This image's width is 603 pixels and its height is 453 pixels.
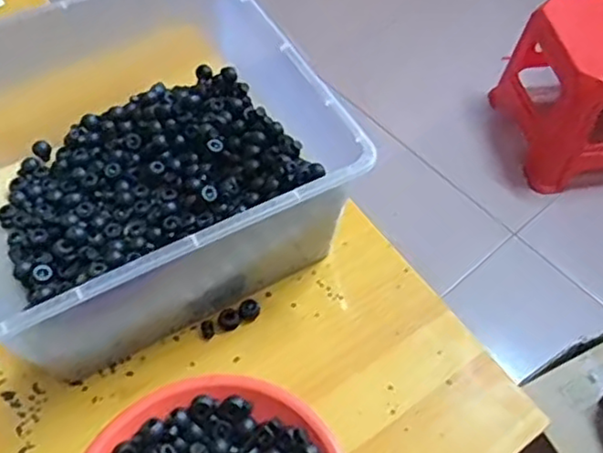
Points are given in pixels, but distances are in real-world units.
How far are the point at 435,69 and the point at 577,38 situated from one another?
0.895 metres

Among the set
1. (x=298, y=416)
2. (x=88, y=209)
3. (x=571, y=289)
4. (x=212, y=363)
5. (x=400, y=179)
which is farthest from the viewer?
(x=400, y=179)

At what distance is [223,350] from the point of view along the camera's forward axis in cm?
55.2

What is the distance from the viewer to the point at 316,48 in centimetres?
195.6

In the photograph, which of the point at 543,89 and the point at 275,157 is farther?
the point at 543,89

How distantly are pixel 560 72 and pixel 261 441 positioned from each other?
89.7cm

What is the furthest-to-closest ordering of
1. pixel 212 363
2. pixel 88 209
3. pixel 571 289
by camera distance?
pixel 571 289 > pixel 88 209 > pixel 212 363

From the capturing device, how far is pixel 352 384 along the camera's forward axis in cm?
53.3

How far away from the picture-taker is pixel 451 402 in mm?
522

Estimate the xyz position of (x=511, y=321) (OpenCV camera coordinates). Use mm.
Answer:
(389, 176, 1187)

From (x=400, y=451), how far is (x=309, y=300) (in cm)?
14.6

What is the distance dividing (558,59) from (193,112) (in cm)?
73.8

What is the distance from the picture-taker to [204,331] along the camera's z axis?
21.94 inches

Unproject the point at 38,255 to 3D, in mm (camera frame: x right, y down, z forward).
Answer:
(-220, 23, 575)

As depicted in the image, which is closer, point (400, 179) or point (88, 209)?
point (88, 209)

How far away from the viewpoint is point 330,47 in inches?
76.72

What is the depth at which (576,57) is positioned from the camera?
105.0 centimetres

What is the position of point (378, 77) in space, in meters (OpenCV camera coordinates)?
(0.242, -0.466, 1.992)

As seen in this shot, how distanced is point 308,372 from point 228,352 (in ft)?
0.223

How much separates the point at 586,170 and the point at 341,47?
984 millimetres

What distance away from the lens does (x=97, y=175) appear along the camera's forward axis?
623mm

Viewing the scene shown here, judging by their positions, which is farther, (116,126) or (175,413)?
(116,126)

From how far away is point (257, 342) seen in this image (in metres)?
0.554
